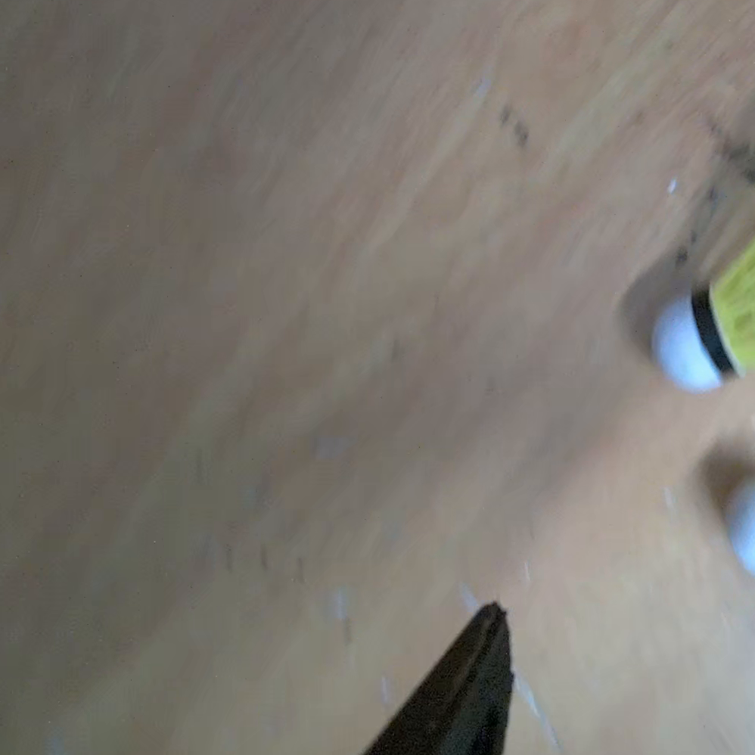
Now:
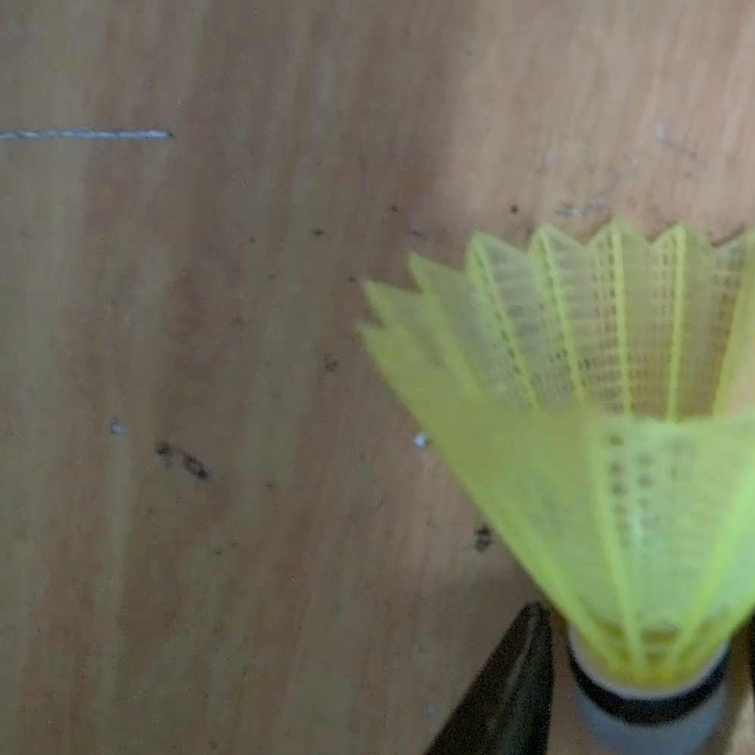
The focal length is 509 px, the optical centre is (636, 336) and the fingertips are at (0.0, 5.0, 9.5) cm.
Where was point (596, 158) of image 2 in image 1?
out of view
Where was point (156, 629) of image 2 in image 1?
[438, 217]
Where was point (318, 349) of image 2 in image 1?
[636, 107]
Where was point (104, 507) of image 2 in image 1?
[444, 127]
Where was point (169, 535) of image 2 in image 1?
[479, 164]
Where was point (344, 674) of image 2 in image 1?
[551, 300]
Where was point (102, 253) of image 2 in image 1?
out of view
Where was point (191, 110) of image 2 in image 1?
out of view
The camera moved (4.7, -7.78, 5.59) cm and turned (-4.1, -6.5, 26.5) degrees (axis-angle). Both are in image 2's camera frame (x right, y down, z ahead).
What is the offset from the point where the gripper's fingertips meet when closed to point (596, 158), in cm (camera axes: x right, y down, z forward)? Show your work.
Match in image 1: out of view, so can't triangulate
Depth by eye ≈ 9.1 cm
Right of the camera ≈ -0.7 cm
Down from the camera ≈ -3.0 cm
From the fingertips = (right, down, depth) - fingertips = (-0.7, -3.0, 9.1) - (0.0, 5.0, 9.5) = (-0.7, -8.0, -0.4) cm
Between the fingers? no
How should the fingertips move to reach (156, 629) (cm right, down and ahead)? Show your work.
Match in image 1: (438, 217)
Lens distortion: small, but non-square pixels can throw off triangulation
Depth by eye ≈ 10.7 cm
Right of the camera ≈ -10.2 cm
Down from the camera ≈ 5.8 cm
From the fingertips = (right, down, depth) - fingertips = (-10.2, 5.8, 10.7) - (0.0, 5.0, 9.5) = (-10.2, 0.8, 1.2) cm
Between the fingers? no
